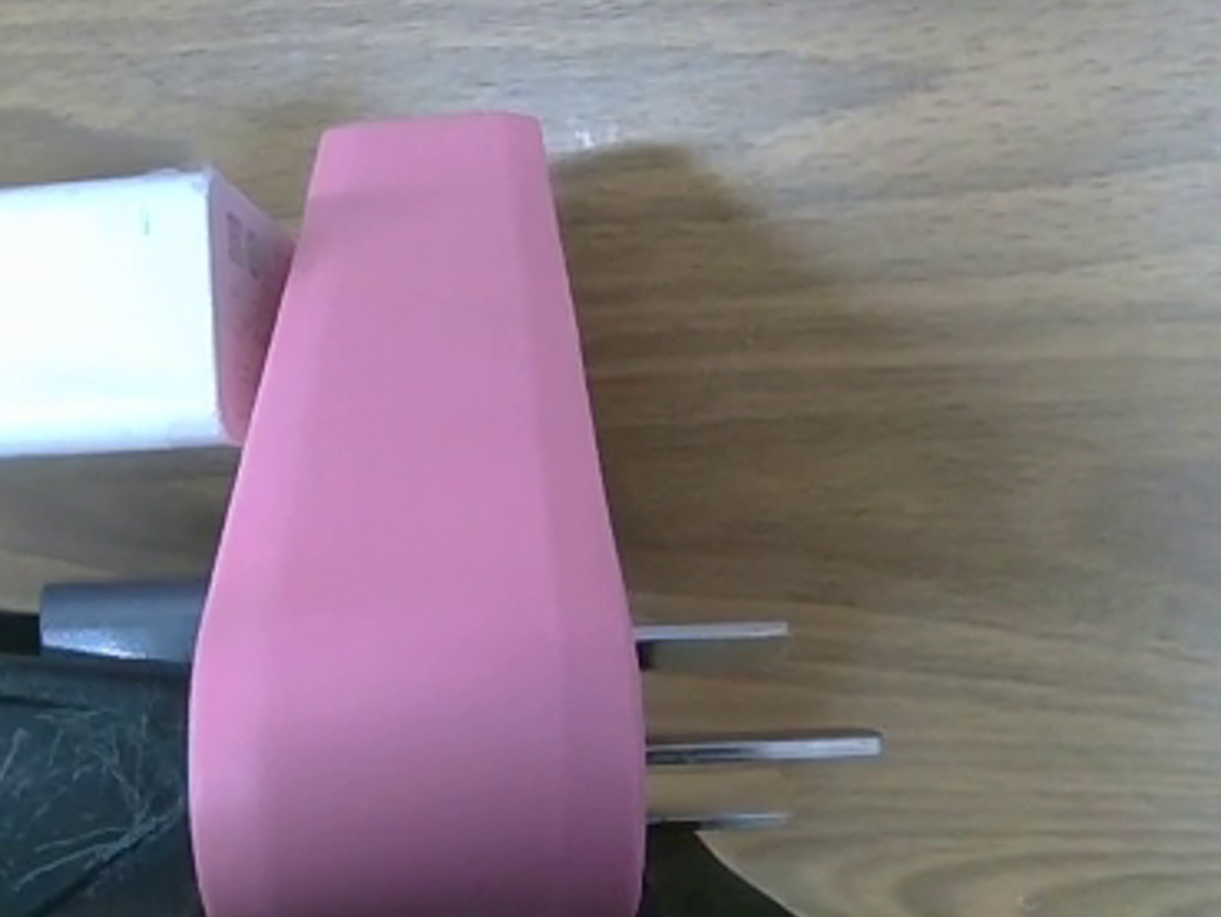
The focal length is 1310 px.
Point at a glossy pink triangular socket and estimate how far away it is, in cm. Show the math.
Location: (418, 706)
Endpoints: (196, 653), (630, 653)
Size in pixels = 630 − 196 = 434 px
Physical size ≈ 3.2 cm
Distance = focal length × physical size / size in pixels = 1310 × 3.2 / 434 = 9.7 cm
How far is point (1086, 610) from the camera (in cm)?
20.3
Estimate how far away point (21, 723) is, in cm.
14.1
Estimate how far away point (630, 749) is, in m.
0.096
